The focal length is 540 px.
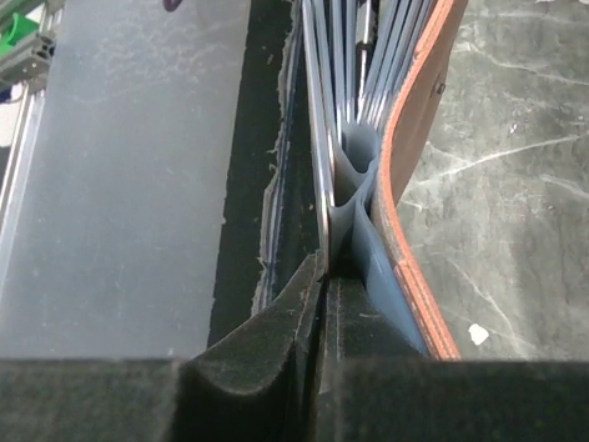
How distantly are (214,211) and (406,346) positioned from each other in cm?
33.4

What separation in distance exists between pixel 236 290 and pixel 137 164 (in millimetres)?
192

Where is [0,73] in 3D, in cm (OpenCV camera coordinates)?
(-40.2, -20.4, 77.8)

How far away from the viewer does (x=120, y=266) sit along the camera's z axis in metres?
0.484

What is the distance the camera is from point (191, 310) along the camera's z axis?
0.402 m

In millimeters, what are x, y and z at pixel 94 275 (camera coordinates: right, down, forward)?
(-179, 48, 510)

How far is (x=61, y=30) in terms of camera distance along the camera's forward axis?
2.352 ft

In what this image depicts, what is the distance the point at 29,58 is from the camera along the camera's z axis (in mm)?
714

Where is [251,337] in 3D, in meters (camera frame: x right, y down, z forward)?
(-0.007, 0.019, 0.091)

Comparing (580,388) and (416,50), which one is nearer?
(580,388)

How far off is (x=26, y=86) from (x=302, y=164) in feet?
1.853

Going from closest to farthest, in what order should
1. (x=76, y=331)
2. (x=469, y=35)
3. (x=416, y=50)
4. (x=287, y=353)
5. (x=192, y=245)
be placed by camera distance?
(x=287, y=353), (x=416, y=50), (x=469, y=35), (x=192, y=245), (x=76, y=331)

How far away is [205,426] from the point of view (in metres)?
0.041

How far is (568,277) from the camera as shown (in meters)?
0.230

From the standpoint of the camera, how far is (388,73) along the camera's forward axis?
10.9 cm

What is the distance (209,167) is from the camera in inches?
16.79

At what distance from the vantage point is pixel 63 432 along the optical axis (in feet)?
0.107

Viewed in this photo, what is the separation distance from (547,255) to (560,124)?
0.208ft

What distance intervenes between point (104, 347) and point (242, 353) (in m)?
0.425

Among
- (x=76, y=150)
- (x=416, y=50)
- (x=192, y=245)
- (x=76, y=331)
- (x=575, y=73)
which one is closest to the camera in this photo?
(x=416, y=50)

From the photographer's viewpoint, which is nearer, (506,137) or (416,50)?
(416,50)
